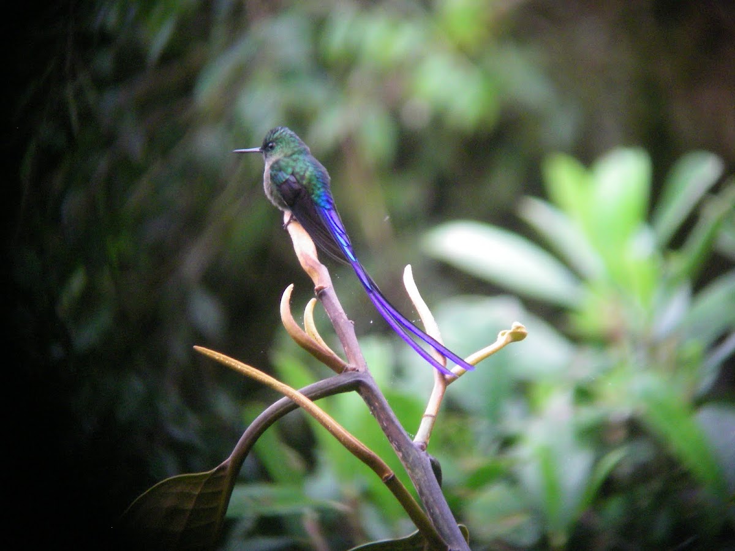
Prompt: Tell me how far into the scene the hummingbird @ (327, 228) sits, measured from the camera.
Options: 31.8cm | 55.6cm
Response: 55.6cm

